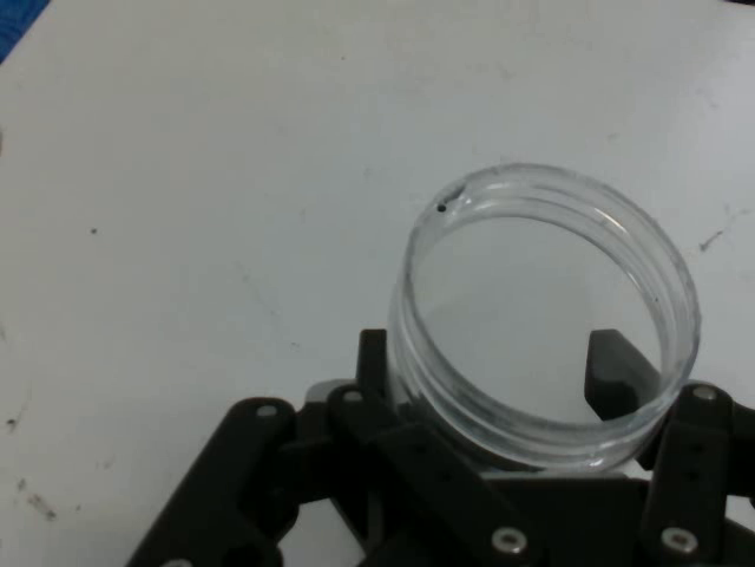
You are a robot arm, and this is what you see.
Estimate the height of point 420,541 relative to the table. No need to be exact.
Roughly 203 mm.

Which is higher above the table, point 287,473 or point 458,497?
Point 458,497.

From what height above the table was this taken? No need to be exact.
Roughly 311 mm.

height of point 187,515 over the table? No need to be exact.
Roughly 200 mm.

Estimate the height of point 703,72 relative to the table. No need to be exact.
Roughly 0 mm.

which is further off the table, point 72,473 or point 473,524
Point 473,524.

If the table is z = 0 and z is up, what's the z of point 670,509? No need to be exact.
Roughly 210 mm.

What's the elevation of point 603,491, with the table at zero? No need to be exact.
Roughly 200 mm.

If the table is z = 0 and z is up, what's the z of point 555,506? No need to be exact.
Roughly 202 mm.

